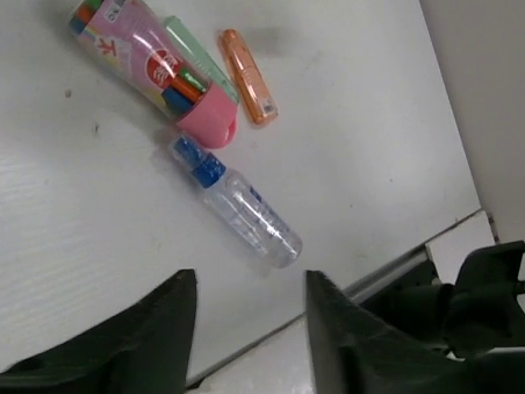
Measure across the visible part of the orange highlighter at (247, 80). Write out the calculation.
Actual size ≈ 8.6 cm
Endpoints: (225, 30), (267, 122)
Apparent size = √((267 - 225)² + (122 - 30)²) = 101 px
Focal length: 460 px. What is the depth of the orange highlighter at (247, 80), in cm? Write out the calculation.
Distance from the camera = focal length × actual size / apparent size = 460 × 8.6 / 101 = 39.2 cm
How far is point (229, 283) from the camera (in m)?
0.353
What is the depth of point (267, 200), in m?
0.395
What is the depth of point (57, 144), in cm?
28.4
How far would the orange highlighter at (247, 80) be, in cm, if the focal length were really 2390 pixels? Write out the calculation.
Distance from the camera = focal length × actual size / apparent size = 2390 × 8.6 / 101 = 203.5 cm
